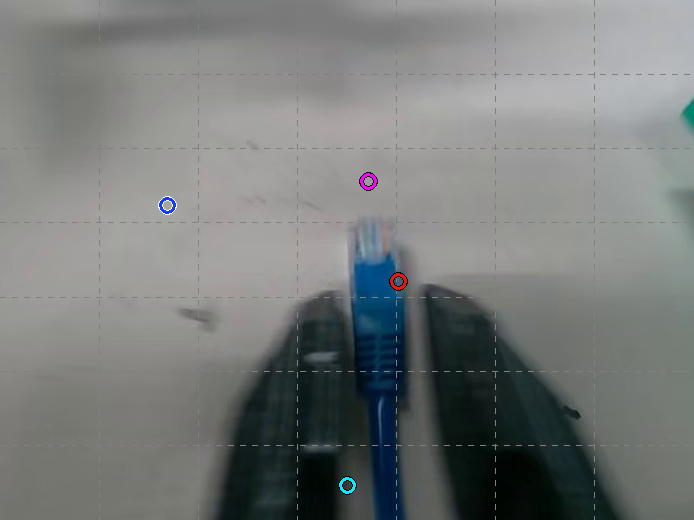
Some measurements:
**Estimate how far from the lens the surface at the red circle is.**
I'd estimate 3.8in.

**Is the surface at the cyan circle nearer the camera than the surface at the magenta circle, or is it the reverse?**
Closer: the surface at the cyan circle

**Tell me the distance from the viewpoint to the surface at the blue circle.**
4.5in.

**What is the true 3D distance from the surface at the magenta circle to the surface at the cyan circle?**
Best guess: 2.8in.

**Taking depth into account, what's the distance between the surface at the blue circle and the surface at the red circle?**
Approximately 2.3in.

